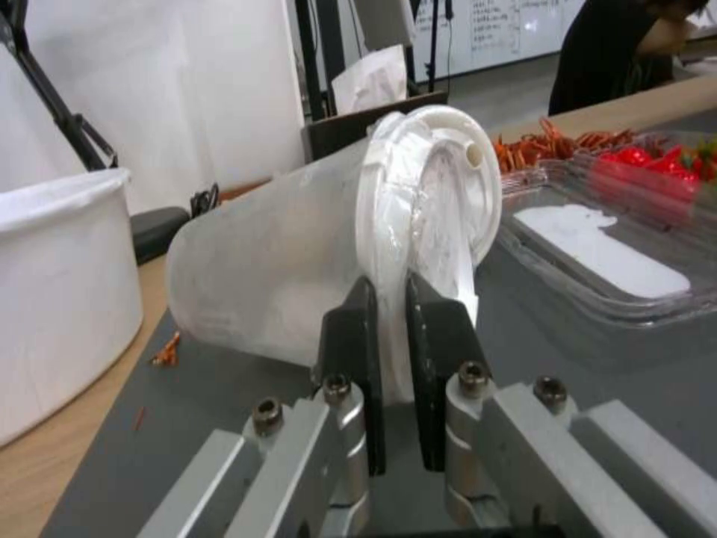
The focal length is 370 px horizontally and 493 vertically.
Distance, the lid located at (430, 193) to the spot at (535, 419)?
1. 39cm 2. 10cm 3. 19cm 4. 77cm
2
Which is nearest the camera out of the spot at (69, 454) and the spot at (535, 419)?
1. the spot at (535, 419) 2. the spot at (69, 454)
1
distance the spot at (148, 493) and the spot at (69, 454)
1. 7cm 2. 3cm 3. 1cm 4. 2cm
1
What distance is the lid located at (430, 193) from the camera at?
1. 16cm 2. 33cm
1
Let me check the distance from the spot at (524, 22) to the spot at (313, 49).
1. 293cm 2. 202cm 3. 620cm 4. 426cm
2
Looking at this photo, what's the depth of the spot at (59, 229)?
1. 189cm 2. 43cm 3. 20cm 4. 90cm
3
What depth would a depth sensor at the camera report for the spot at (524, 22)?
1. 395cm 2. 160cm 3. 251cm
3
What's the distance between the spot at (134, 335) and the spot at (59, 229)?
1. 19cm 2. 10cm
2
